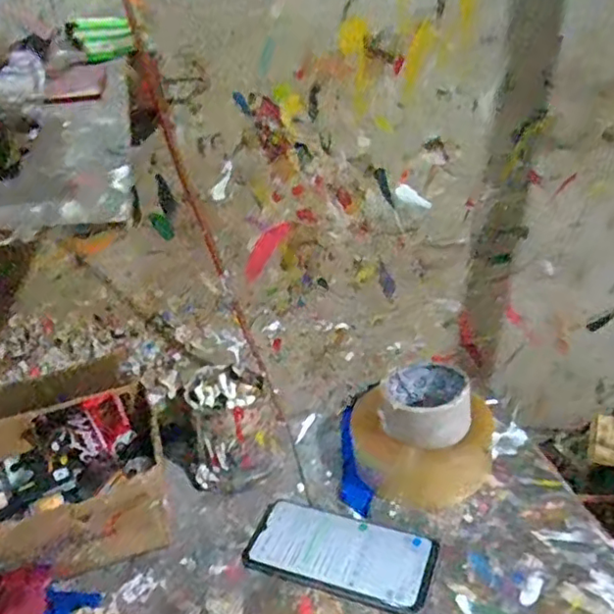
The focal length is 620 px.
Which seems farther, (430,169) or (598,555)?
(430,169)

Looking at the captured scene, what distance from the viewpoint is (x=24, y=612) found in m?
0.517

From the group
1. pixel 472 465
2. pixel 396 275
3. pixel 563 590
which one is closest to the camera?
pixel 563 590

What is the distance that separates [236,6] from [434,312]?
1.221 feet

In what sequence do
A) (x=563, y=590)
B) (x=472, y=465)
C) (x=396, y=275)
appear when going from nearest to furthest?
(x=563, y=590) < (x=472, y=465) < (x=396, y=275)

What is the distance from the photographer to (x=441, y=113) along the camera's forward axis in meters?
0.587

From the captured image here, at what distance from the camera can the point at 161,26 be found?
50.2cm

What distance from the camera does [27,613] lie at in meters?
0.518

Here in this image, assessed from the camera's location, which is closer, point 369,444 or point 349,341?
point 369,444

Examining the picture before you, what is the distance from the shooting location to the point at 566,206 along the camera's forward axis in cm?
66.5

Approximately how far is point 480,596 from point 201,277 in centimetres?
37.6

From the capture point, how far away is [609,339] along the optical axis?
2.551 ft

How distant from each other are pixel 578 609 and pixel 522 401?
0.339 metres

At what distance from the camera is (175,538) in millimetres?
580

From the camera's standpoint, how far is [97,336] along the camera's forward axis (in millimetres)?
618

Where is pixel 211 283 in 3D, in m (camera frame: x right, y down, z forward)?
(-0.095, -0.023, 0.622)

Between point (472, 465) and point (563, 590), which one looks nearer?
point (563, 590)

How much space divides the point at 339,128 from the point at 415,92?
0.253 ft

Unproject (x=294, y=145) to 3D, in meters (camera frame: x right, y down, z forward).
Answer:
(-0.011, -0.148, 0.573)

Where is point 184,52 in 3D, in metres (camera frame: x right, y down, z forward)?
(-0.101, -0.210, 0.514)

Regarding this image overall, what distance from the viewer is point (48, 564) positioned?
52.5 centimetres

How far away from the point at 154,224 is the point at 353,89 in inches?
8.66

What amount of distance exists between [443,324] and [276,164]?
0.272 m
